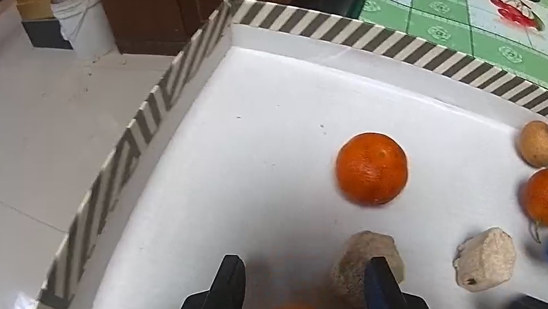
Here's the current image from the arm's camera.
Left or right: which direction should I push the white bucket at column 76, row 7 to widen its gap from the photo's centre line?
left

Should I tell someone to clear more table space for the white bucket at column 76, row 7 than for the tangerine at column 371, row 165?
yes

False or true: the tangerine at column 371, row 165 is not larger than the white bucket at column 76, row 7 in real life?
true

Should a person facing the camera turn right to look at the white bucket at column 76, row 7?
yes

